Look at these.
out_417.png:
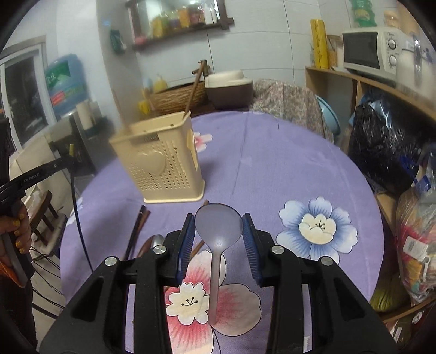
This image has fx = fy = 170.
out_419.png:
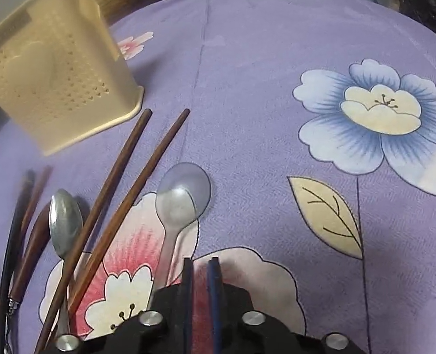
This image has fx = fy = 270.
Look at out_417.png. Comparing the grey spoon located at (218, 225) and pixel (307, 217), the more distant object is pixel (307, 217).
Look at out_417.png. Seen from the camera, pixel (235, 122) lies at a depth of 0.574 m.
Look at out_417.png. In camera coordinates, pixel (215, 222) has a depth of 0.123 m.
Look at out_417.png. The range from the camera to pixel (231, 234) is 0.118 m.
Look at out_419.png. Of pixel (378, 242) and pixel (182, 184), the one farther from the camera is pixel (182, 184).
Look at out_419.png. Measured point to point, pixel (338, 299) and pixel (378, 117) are 0.128 m apart.
